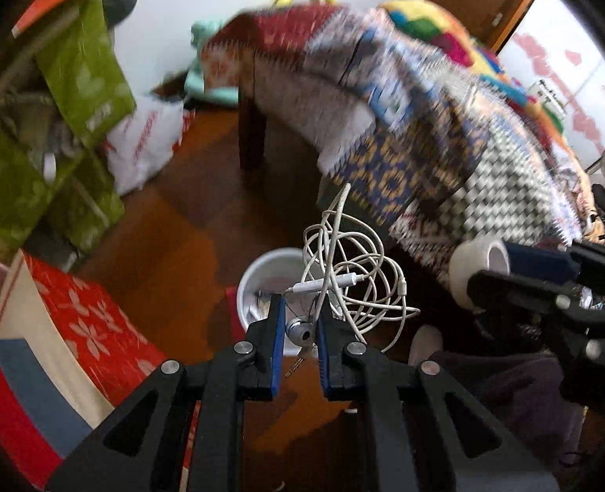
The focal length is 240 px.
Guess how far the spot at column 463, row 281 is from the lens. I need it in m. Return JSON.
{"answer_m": 0.094}
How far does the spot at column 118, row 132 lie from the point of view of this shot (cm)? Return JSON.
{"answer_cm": 45.7}
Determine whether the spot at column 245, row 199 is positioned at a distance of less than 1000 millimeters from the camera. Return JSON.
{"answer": true}
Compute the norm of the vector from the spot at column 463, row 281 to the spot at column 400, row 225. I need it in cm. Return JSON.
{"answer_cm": 25.7}
